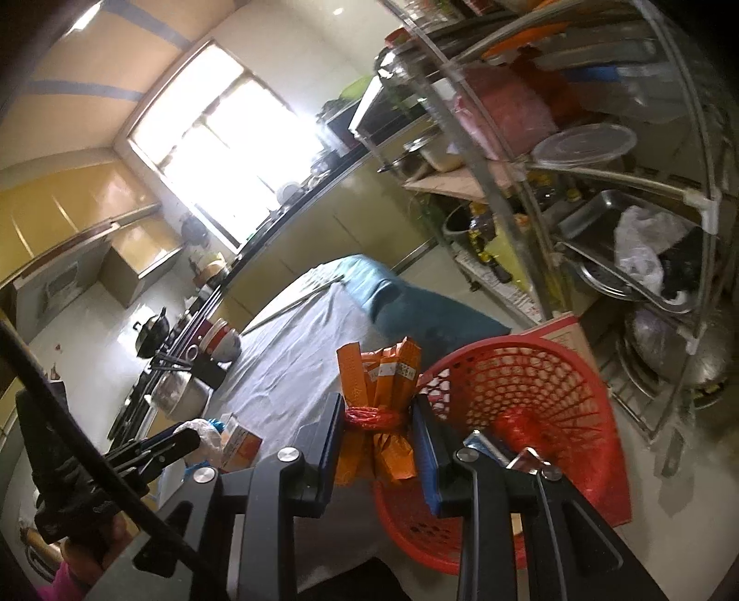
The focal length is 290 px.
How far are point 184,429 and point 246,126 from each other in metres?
2.368

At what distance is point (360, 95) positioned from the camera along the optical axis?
135.7cm

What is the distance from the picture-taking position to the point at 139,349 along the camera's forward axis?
3.840 ft

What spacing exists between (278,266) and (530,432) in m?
1.679

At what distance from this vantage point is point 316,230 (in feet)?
5.264

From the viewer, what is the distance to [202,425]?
0.624ft

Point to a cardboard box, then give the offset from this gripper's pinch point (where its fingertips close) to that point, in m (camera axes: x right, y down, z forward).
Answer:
(563, 336), offset (0.289, -0.020, 0.238)

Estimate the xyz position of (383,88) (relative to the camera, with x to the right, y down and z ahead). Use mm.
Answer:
(17, -460, 410)

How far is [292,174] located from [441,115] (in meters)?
1.964

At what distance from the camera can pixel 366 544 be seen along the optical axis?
0.233 m

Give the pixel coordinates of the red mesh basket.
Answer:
(531,384)

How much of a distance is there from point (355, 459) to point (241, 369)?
651 mm

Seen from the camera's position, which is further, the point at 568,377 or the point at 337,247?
the point at 337,247

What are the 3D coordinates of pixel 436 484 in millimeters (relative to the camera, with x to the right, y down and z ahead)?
(17, 44, 68)

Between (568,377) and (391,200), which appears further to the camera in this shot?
(391,200)

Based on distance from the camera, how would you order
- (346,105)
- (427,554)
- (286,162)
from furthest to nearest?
(286,162) > (346,105) > (427,554)

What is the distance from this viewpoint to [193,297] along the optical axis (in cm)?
187.5

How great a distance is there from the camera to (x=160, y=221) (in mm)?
1758

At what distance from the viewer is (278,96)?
1549 millimetres
